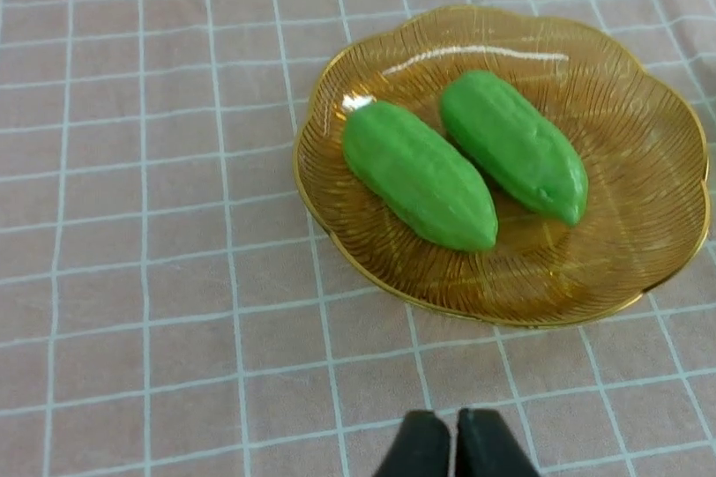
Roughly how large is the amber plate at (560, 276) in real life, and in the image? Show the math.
Physical span ≈ 24.4 cm
Edges: (298, 135), (708, 199)
Apparent span = √((708 - 298)² + (199 - 135)²) = 415 px
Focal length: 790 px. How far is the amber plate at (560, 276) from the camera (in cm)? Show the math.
Depth = focal length × physical span / apparent span = 790 × 24.4 / 415 = 46.4 cm
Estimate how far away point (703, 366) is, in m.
0.44
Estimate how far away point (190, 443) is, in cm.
39.8
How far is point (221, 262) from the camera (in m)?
0.46
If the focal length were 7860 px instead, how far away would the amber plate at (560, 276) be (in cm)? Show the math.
Depth = focal length × physical span / apparent span = 7860 × 24.4 / 415 = 462.1 cm
